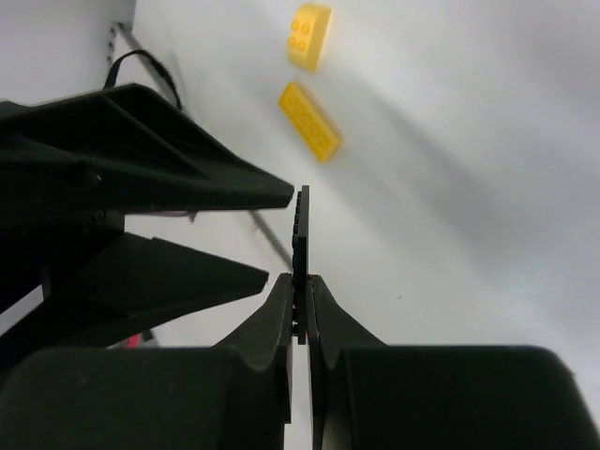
How wide must the gripper open to fit around the yellow lego at [317, 133] (inches)? Digits only.

1.3

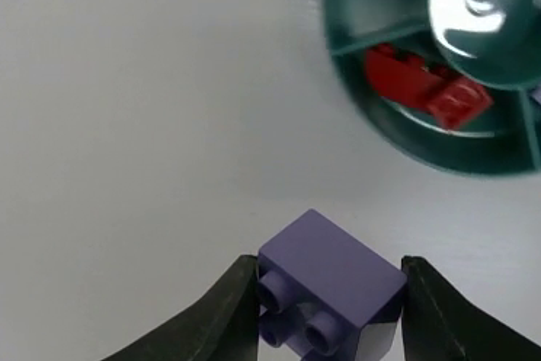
How wide must the gripper open to fit around the lavender plastic brick at [329, 293] (inches)? Digits only.

1.6

